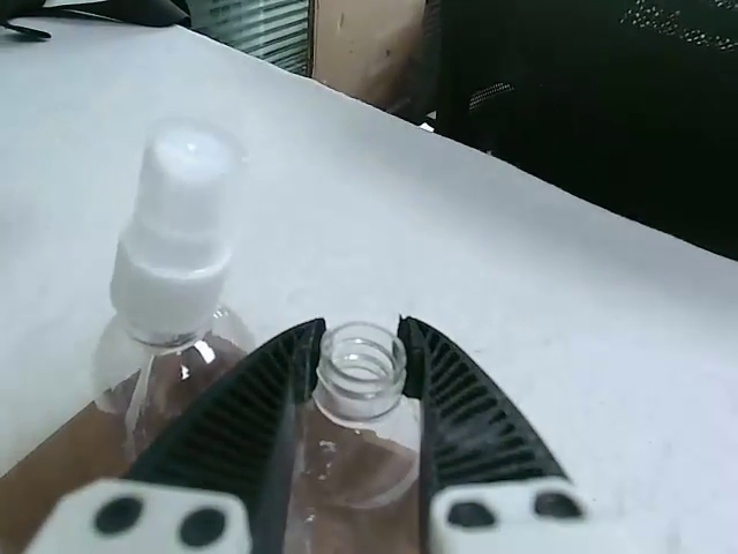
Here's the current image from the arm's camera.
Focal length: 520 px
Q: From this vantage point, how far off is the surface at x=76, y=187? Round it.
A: 0.30 metres
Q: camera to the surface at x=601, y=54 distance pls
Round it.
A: 0.40 metres
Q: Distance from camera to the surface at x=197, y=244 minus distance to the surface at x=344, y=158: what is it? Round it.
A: -0.24 metres
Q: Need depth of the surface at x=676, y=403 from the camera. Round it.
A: 0.24 metres
